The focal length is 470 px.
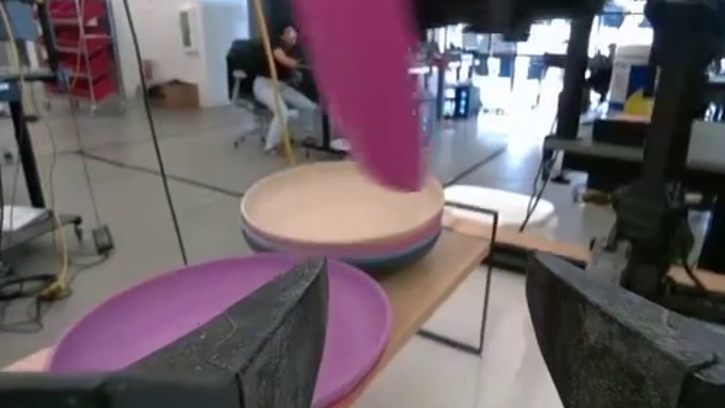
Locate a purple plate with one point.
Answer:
(197, 322)

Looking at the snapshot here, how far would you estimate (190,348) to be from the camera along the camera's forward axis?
2.57 inches

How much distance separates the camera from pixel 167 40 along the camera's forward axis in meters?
6.045

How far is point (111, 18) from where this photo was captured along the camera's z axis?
5.804m

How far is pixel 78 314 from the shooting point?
2107 mm

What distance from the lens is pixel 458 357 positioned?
1.823ft

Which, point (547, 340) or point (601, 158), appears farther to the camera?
point (601, 158)

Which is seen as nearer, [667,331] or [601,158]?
[667,331]

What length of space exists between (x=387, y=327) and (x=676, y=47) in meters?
0.515

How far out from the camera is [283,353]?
73 mm

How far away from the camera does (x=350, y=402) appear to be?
291mm

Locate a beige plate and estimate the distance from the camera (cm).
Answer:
[340, 203], 50.9 cm

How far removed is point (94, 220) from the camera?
304.2 centimetres

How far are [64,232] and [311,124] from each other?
2.271 metres

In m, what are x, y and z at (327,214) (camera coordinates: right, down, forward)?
(-0.036, 0.011, 0.497)

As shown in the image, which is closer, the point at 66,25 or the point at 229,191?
the point at 229,191

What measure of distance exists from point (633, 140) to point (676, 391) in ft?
3.548

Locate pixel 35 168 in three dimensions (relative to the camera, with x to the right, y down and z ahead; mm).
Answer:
(-1861, -205, 2784)

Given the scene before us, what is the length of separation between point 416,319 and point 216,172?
381.8 centimetres
